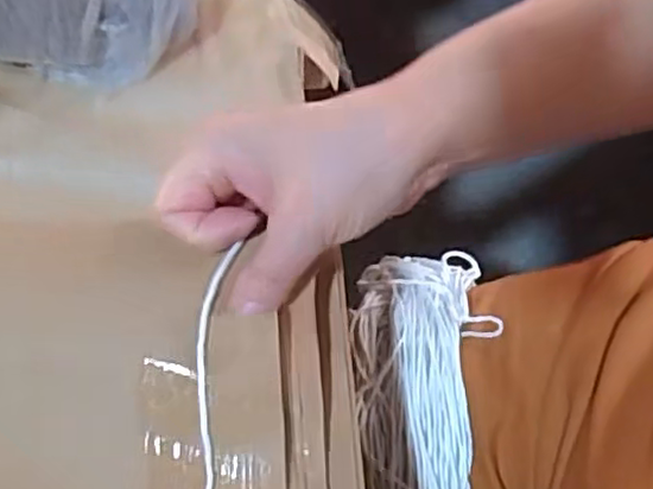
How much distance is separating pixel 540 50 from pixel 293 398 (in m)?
0.170

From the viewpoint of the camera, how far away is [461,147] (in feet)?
1.017

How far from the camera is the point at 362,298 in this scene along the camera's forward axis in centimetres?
48.4

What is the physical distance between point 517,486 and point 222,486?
0.609 feet

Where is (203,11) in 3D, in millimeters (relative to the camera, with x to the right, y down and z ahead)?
(-68, -128, 447)

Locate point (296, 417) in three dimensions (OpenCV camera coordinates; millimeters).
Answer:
(-12, 73, 313)

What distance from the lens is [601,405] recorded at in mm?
339

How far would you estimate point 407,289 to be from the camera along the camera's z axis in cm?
47.3

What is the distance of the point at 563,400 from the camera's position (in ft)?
1.281

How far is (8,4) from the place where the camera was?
38.5 centimetres

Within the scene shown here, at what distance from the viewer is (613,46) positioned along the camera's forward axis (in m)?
0.309

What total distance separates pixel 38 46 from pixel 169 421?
0.213 metres

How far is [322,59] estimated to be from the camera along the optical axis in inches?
17.24

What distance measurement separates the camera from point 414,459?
425 mm

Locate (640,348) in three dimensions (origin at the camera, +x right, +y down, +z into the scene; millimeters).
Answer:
(147, 49, 346)
